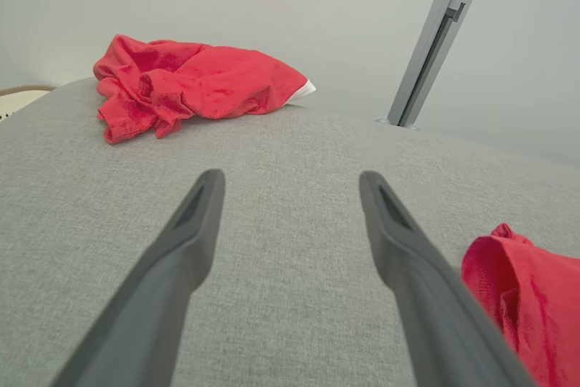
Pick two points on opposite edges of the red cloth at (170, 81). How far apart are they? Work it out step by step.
True size ≈ 22.8 cm
Edges: (98, 91), (292, 67)
Size in the image = √((292 - 98)² + (91 - 67)²) = 195 px
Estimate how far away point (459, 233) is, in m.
0.30
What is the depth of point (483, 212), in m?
0.33
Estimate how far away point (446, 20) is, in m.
0.69
